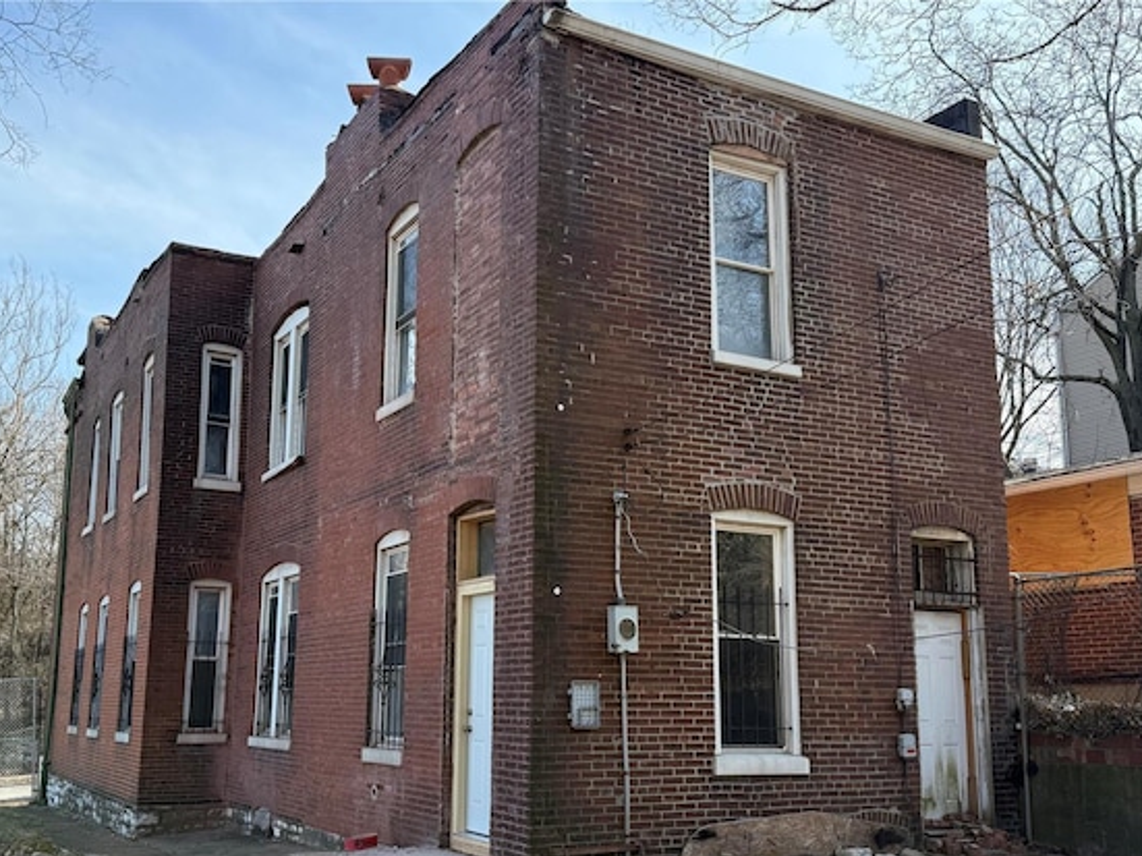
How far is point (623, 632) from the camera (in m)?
9.09
